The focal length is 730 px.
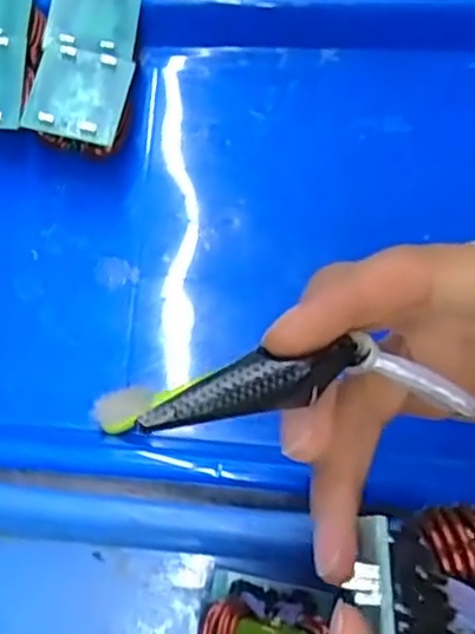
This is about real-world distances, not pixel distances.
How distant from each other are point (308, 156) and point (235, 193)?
0.043m

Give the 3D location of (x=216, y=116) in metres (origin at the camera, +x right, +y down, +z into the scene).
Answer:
(-0.011, -0.108, 0.380)

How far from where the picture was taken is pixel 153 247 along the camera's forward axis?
352 mm

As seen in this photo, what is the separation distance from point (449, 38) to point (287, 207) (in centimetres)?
13.0

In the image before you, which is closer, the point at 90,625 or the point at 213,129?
the point at 90,625

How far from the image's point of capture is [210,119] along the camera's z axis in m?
0.380

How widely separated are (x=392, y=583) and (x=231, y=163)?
25.6 cm

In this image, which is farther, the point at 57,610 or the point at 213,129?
the point at 213,129

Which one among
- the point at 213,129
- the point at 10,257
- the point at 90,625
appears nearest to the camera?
the point at 90,625

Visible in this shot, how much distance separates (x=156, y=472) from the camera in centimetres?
29.7

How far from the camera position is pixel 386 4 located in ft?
1.231

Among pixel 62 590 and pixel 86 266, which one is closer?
pixel 62 590

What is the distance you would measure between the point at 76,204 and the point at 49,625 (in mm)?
187

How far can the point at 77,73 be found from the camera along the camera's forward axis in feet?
1.079

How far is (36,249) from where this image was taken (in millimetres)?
350

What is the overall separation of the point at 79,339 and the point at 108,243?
0.051 m

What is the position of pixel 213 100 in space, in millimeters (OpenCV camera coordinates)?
(-13, -117, 382)

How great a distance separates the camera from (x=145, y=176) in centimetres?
36.3

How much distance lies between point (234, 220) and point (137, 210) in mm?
49

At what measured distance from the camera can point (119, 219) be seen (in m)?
0.358

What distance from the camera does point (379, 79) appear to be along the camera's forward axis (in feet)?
1.278

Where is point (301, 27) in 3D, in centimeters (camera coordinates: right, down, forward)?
(3.5, -15.5, 37.9)

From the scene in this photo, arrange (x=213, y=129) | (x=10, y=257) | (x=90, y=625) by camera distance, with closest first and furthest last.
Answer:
1. (x=90, y=625)
2. (x=10, y=257)
3. (x=213, y=129)
